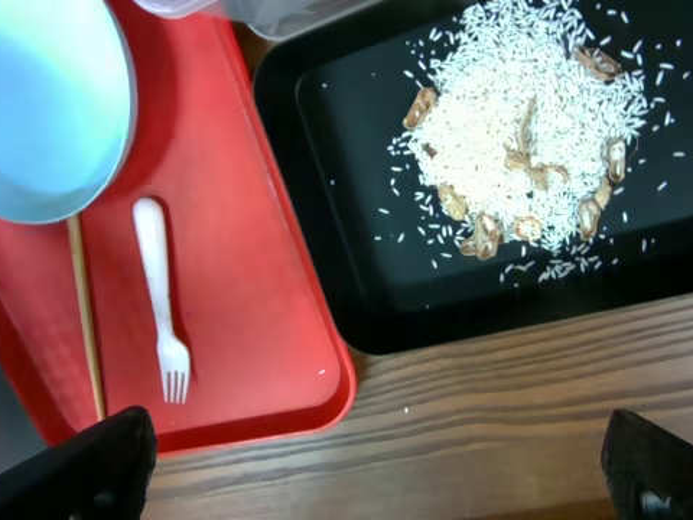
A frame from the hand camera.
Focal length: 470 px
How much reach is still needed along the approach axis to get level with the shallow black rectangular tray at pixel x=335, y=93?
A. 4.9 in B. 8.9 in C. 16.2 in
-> B.
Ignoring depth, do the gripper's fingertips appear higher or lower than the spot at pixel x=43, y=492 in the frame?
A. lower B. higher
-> B.
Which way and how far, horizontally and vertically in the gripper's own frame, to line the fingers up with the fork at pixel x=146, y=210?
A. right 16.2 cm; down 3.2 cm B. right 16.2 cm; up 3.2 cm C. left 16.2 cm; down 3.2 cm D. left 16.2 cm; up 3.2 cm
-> C.
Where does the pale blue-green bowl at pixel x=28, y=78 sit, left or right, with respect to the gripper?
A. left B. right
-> A.
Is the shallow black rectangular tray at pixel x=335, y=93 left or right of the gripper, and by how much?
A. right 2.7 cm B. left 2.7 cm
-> B.
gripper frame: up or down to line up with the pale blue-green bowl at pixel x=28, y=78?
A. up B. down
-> A.
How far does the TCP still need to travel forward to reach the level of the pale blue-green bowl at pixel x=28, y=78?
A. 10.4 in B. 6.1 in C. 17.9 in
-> A.
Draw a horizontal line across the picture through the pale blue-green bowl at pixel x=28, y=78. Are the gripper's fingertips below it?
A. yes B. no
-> A.
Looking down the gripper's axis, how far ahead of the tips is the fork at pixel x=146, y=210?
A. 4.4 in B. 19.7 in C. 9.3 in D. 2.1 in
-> C.
